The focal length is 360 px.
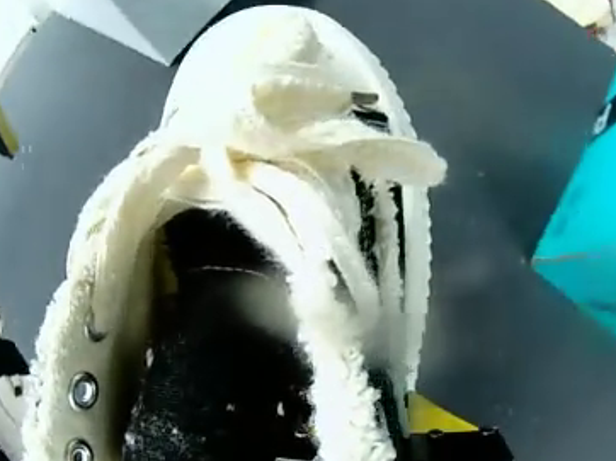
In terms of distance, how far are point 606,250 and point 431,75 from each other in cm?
20.5

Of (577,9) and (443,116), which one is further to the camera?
(577,9)

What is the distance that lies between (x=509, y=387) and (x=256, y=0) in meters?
0.434

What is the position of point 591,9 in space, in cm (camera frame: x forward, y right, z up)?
(75.0, 86.0, 79.4)

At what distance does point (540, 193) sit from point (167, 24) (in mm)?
367

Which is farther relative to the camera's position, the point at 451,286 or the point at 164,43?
the point at 164,43

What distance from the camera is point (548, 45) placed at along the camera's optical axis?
0.854ft

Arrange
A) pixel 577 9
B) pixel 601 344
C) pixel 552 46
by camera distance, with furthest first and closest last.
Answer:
pixel 577 9 → pixel 552 46 → pixel 601 344

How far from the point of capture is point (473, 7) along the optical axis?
0.917 ft

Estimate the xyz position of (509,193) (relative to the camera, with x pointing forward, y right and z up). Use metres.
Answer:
(0.249, 0.156, 0.033)

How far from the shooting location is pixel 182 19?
0.972 ft

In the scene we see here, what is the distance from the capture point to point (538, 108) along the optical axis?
25.4 cm

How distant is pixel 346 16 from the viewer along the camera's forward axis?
299mm

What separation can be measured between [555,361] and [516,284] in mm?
75

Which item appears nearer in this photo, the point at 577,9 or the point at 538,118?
the point at 538,118

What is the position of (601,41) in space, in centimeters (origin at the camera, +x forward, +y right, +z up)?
(25.1, 29.3, 22.1)

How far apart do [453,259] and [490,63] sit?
18.3cm

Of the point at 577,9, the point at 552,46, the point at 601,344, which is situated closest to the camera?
the point at 601,344

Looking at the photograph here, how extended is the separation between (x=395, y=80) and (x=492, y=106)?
0.279 feet

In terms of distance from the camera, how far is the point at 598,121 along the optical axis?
0.238m

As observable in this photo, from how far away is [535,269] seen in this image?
236 mm

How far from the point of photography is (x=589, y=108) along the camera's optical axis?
245mm

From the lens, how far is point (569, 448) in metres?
0.207
